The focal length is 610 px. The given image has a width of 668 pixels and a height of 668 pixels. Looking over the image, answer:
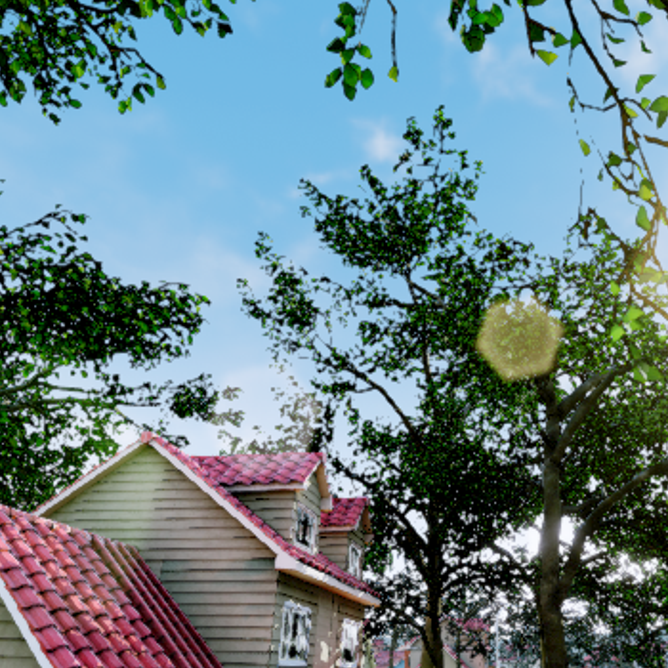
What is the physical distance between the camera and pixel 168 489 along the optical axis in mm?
16242

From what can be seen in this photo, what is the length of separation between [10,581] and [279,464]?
296 inches

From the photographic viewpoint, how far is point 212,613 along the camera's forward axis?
14.3 meters

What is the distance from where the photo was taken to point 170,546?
50.6 feet

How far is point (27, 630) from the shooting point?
9.68 m

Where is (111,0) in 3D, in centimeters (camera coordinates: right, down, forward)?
(-985, -1509, 3062)

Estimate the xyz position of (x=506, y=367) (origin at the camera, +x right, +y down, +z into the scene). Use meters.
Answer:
(5.36, 1.07, 18.10)

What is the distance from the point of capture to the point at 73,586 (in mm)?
11703

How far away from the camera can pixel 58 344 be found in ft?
30.6

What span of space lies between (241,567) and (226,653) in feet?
6.10

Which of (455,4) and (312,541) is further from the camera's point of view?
(312,541)

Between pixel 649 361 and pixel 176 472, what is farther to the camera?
pixel 649 361

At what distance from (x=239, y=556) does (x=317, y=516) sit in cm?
296

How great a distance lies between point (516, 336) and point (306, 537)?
8.39m

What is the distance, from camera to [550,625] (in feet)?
57.1

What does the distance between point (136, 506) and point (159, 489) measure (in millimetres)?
700

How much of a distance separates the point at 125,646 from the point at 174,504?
5.07m

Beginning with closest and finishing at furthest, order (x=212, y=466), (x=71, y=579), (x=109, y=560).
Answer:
(x=71, y=579) < (x=109, y=560) < (x=212, y=466)

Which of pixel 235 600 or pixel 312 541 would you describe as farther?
pixel 312 541

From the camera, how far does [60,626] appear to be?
33.5ft

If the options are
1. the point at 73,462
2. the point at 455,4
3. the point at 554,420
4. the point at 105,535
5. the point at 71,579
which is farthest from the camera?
the point at 73,462

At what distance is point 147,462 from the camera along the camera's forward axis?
1683 cm

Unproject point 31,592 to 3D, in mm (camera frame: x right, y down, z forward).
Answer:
(-4769, 4207, 10268)
